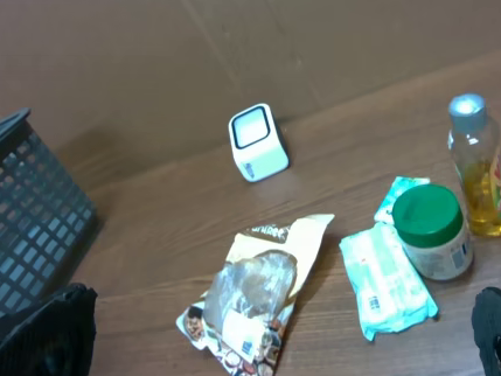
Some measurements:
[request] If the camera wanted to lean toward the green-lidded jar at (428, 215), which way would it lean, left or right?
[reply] Right.
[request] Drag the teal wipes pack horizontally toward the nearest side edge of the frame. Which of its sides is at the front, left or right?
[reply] Right.
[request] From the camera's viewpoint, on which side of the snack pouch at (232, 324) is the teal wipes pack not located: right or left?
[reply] Left.
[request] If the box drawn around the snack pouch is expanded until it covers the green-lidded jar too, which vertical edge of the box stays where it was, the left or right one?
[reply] Left.
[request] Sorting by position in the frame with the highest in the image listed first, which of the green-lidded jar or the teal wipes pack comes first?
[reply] The green-lidded jar.
